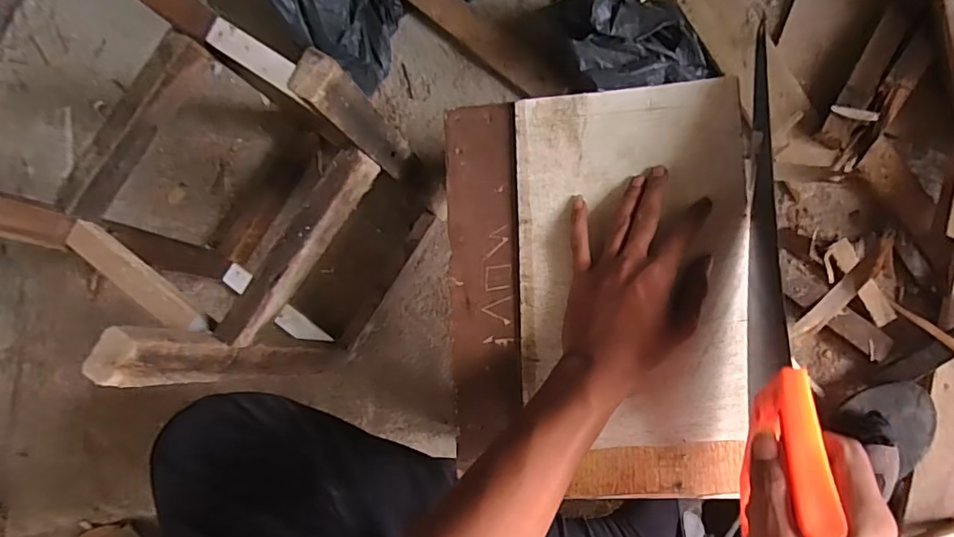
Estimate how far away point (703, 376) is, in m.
0.436
